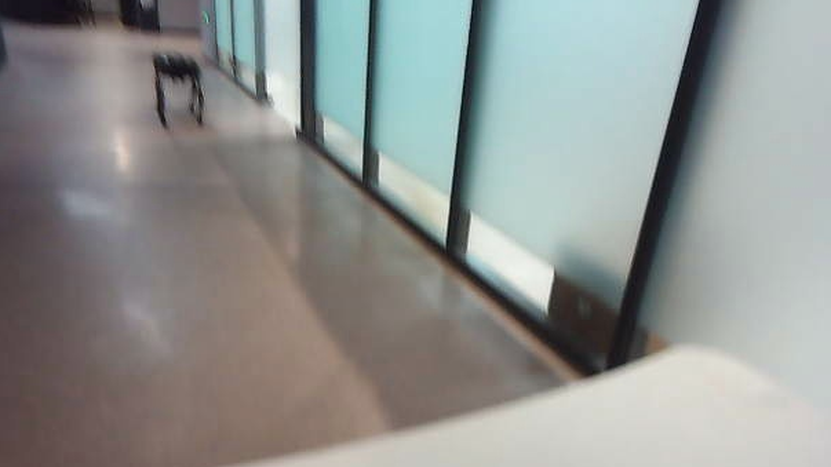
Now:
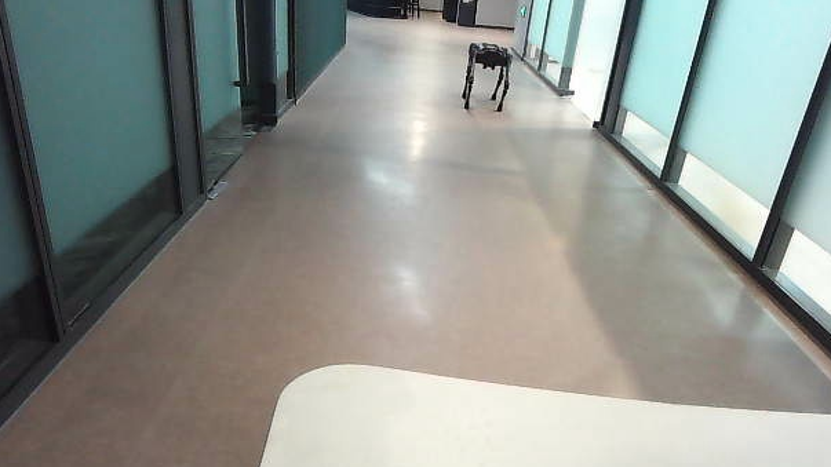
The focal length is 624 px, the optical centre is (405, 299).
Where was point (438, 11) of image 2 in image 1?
[116, 15]
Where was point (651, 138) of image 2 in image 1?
[348, 140]
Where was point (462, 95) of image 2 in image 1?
[156, 110]
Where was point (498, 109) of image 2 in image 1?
[198, 122]
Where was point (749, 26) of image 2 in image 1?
[406, 38]
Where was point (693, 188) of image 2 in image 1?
[390, 185]
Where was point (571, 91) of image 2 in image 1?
[269, 98]
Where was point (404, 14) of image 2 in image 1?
[75, 20]
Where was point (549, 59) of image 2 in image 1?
[242, 66]
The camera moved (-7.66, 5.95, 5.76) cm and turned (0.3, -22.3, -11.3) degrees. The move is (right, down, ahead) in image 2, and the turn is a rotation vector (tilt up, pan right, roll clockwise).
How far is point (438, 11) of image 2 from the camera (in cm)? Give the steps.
Match in image 1: (116, 15)
Lens distortion: small
Without the rotation = (116, 15) rotated by (-0.3, 22.3, 11.3) degrees = (430, 16)
Parallax in x = 430 - 438 = -8 px, too small to triangulate
Depth ≈ 736.0 cm
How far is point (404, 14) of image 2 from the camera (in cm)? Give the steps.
Match in image 1: (75, 20)
Lens distortion: small
Without the rotation = (75, 20) rotated by (-0.3, 22.3, 11.3) degrees = (395, 20)
Parallax in x = 395 - 404 = -9 px, too small to triangulate
Depth ≈ 723.0 cm
